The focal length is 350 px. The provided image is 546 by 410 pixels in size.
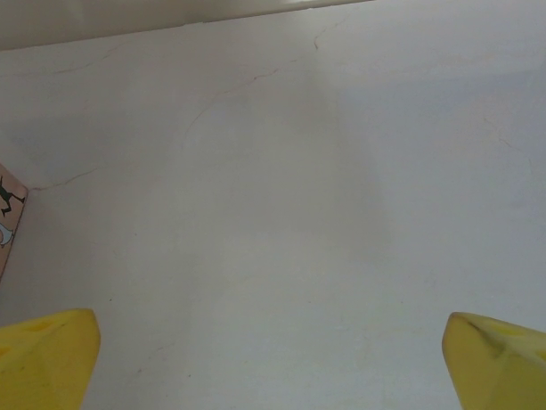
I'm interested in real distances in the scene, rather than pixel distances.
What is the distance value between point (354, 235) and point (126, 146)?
0.18m

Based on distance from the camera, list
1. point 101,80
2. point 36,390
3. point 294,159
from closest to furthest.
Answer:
1. point 36,390
2. point 294,159
3. point 101,80

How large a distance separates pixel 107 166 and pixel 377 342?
0.21m

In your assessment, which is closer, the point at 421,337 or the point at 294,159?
the point at 421,337

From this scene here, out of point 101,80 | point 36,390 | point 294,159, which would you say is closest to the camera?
point 36,390

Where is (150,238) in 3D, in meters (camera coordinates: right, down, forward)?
(-0.073, 0.020, 0.206)

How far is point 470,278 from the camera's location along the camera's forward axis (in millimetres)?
165

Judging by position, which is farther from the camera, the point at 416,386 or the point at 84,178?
the point at 84,178

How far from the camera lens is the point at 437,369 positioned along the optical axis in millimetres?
143

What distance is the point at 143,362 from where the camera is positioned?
0.530 ft

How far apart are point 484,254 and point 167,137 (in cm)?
21.9

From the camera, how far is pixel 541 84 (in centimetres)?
24.3

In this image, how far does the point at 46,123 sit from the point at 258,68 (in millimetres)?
194

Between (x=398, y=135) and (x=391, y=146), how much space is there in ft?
0.04

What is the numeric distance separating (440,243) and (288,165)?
101 millimetres

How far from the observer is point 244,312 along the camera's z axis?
0.558 ft

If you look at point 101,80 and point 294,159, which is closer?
point 294,159

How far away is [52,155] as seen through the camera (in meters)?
0.27

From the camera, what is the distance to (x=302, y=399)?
0.470 ft

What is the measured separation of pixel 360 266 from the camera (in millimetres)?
177

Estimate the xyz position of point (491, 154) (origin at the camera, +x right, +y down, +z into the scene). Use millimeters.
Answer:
(131, -30, 210)

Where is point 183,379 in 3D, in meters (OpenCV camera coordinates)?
(-0.040, 0.078, 0.154)

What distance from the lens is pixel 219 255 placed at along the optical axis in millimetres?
192
